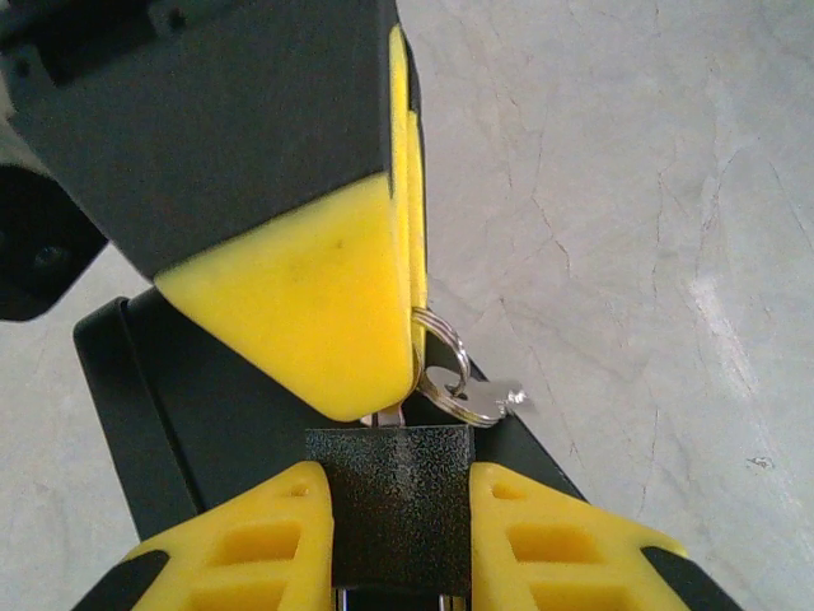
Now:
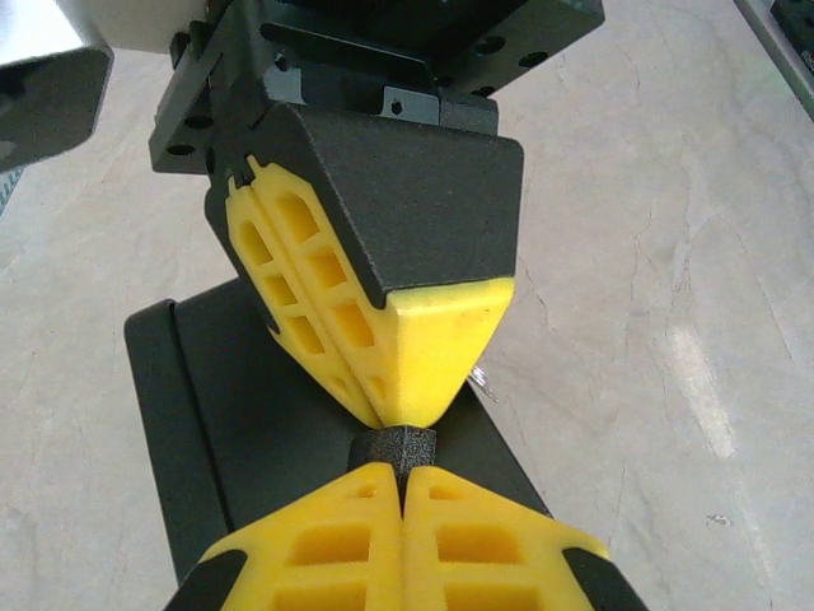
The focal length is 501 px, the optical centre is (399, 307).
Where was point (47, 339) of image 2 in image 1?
[59, 317]
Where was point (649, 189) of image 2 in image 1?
[672, 123]
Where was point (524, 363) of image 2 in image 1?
[547, 313]
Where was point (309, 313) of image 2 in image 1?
moved
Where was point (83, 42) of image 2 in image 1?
out of view
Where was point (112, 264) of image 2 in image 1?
hidden
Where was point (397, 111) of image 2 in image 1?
moved
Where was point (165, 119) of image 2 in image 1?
moved
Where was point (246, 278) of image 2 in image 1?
moved
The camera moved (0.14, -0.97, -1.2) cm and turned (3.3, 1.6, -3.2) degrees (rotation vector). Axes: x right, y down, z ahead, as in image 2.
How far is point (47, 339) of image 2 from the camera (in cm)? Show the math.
Match in image 1: (59, 317)
Lens distortion: small
With the camera's turn undone = (59, 317) rotated by (-3.3, -1.6, 3.2) degrees = (37, 327)
Parallax in y = 327 − 339 = -12 px
Pixels from centre = 327 − 307 = 20 px
Depth = (focal length × move down − pixels from centre × move ahead) ÷ parallax = (501 × (-0.97) − 20 × (-1.2)) ÷ (-12) = (-485.97 − (-24)) ÷ (-12) = -461.97 ÷ (-12) = 38.5 cm
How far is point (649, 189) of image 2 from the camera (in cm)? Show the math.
Match in image 1: (672, 123)
Lens distortion: small
With the camera's turn undone = (672, 123) rotated by (-3.3, -1.6, 3.2) degrees = (658, 172)
Parallax in y = 172 − 189 = -17 px
Pixels from centre = 172 − 307 = -135 px
Depth = (focal length × move down − pixels from centre × move ahead) ÷ parallax = (501 × (-0.97) − (-135) × (-1.2)) ÷ (-17) = (-485.97 − 162) ÷ (-17) = -647.97 ÷ (-17) = 38.1 cm
